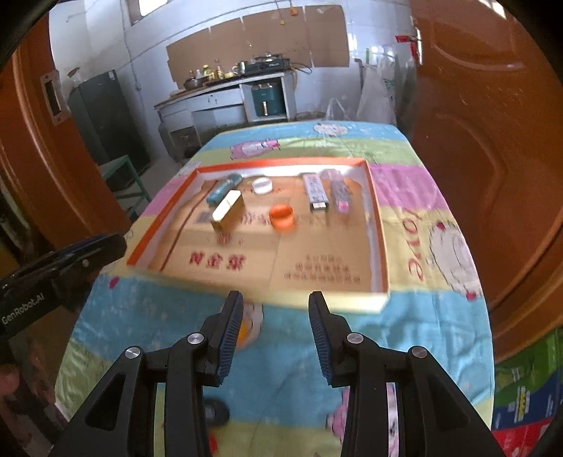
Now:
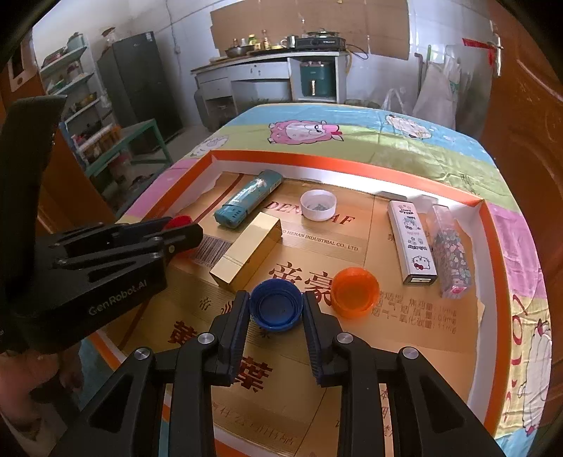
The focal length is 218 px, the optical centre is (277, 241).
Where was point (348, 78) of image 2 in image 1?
[296, 94]
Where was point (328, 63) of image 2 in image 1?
[276, 84]
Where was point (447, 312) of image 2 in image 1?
[340, 219]
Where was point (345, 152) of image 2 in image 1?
[280, 156]
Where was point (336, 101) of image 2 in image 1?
[287, 117]
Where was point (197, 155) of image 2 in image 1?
[184, 174]
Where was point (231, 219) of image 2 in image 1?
[215, 200]
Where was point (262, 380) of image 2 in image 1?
[242, 263]
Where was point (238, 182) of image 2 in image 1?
[215, 185]
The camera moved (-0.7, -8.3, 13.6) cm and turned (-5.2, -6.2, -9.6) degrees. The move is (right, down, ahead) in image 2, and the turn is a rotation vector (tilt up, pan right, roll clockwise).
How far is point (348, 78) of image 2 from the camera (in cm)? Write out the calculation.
Match in image 1: (296, 94)
Lens distortion: too large to triangulate
Estimated depth ≈ 132.7 cm
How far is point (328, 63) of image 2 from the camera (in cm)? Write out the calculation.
Match in image 1: (276, 84)
Lens distortion: too large to triangulate
Estimated depth ≈ 108.8 cm
